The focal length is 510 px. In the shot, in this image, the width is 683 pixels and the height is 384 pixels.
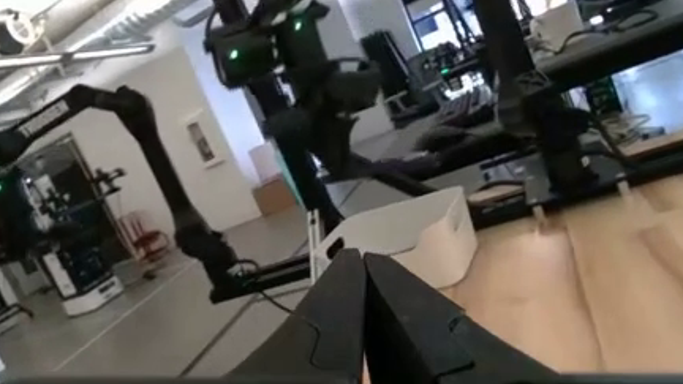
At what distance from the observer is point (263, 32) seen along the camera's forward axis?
23.62 inches

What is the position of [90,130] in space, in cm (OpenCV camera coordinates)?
(-250.8, -61.6, 497.4)

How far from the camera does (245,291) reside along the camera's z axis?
2.994ft

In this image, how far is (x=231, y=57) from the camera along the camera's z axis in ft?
1.926

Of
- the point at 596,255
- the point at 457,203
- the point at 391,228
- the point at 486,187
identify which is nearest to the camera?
the point at 596,255

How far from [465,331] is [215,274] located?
874 mm

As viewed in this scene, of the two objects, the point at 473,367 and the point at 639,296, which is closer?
the point at 473,367

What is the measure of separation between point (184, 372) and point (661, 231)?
2671 millimetres

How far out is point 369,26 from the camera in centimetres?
499.0

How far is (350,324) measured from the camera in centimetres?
7.3

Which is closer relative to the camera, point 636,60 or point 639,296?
point 639,296

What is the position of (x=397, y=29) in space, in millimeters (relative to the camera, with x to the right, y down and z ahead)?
(540, -1584, 4974)

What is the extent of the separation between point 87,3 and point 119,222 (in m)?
2.123

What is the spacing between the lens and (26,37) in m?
4.488

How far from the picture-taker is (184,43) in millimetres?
5170

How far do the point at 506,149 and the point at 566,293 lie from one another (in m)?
0.511

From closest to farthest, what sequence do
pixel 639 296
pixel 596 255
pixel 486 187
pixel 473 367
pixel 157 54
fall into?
pixel 473 367 → pixel 639 296 → pixel 596 255 → pixel 486 187 → pixel 157 54

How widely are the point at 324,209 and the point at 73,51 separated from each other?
508.4 centimetres

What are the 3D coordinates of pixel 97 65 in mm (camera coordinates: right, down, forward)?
(-2596, -1342, 5265)

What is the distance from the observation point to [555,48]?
109.9 centimetres

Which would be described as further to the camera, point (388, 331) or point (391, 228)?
point (391, 228)

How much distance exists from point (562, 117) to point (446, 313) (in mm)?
693

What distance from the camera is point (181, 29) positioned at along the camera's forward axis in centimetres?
514.4
